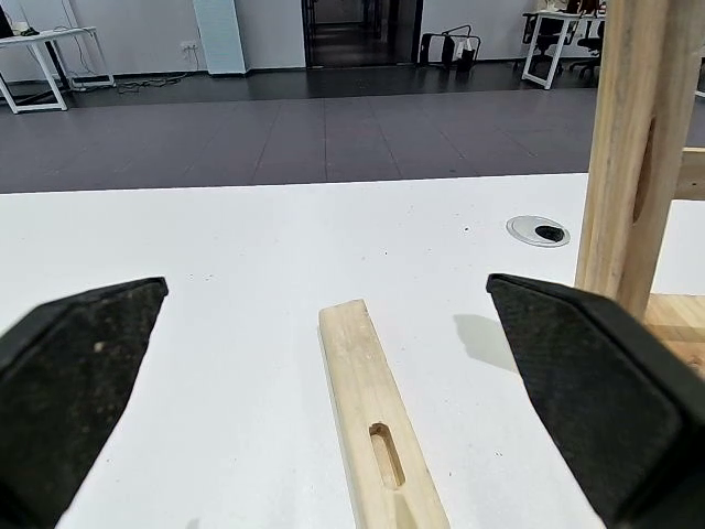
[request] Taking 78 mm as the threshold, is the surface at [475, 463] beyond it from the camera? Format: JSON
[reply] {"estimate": true}
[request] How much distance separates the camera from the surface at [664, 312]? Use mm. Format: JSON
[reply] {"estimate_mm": 247}
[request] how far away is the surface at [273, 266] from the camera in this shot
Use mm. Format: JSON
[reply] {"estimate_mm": 342}
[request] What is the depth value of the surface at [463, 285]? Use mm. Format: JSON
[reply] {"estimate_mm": 311}
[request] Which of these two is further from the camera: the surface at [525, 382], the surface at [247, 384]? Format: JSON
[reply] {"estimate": "surface at [247, 384]"}
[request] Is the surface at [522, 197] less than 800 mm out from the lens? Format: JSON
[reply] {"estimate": true}
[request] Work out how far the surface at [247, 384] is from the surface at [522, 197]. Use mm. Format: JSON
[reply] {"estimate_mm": 409}
